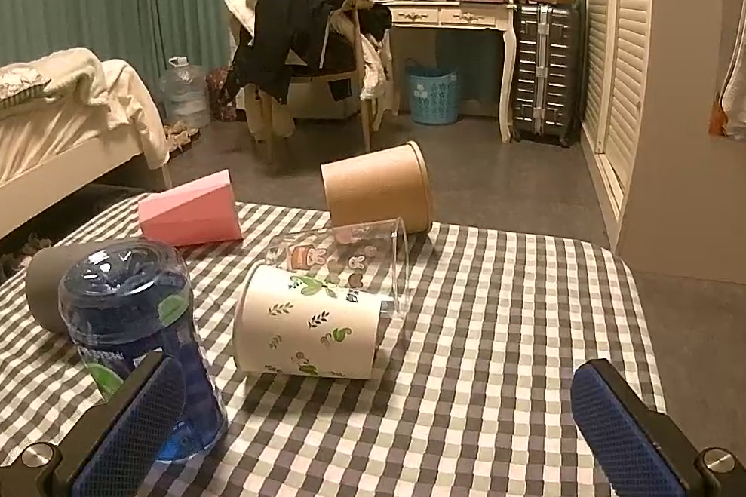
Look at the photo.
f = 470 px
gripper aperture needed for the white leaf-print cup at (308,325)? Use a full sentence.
The span of the white leaf-print cup at (308,325) from edge to edge is 0.081 meters.

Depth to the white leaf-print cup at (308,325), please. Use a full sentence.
Seen from the camera, the white leaf-print cup at (308,325) lies at a depth of 0.256 meters.

